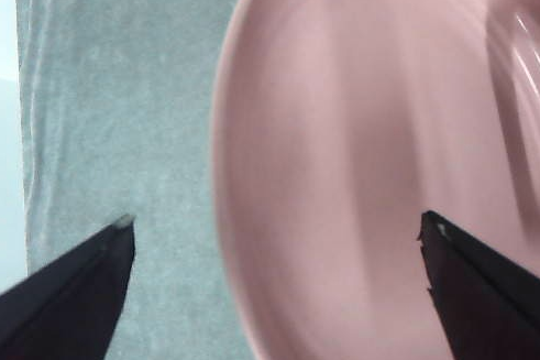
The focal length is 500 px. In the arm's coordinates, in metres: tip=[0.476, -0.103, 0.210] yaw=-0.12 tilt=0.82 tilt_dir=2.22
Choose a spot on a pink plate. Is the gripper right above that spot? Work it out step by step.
Pink plate: pixel (388, 89)
Spot straight below the gripper: (489, 217)
Gap right in the picture ≈ -0.010 m
Gap up in the picture ≈ 0.053 m
Picture right, in the arm's axes = (cos(yaw), sin(yaw)) = (cos(-0.12), sin(-0.12)) = (0.993, -0.120)
Picture up, in the arm's axes = (-sin(yaw), cos(yaw)) = (0.120, 0.993)
Move = gap right * picture right + gap up * picture up = -0.010 * (0.993, -0.120) + 0.053 * (0.120, 0.993) = (-0.004, 0.054) m
New position = tip + move = (0.476, -0.103) + (-0.004, 0.054) = (0.472, -0.049) m
Distance to move = sqrt((-0.004)^2 + 0.054^2) = 0.054 m
Lined up (within 0.02 m)? 0.054 >= 0.02, so no
